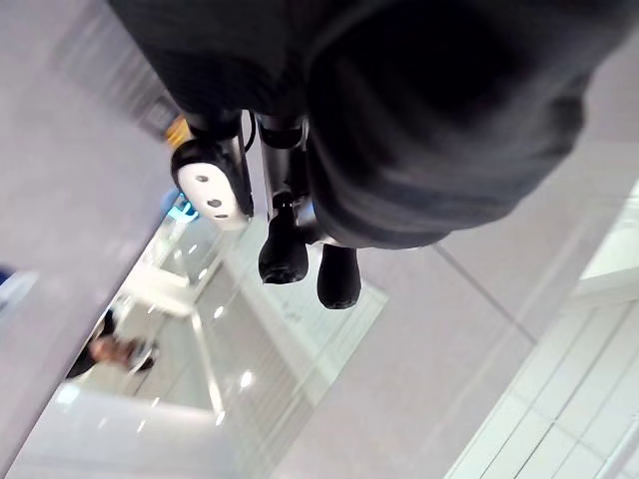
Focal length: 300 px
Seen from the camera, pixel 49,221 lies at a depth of 0.428 m.
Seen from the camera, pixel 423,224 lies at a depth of 0.072 m.
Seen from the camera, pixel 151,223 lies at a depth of 0.497 m.
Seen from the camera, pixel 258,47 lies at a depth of 0.062 m.
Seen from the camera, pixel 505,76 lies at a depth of 0.044 m.
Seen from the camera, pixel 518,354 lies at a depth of 0.814 m.
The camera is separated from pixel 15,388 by 0.463 m.
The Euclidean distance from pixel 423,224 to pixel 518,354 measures 0.932 m.
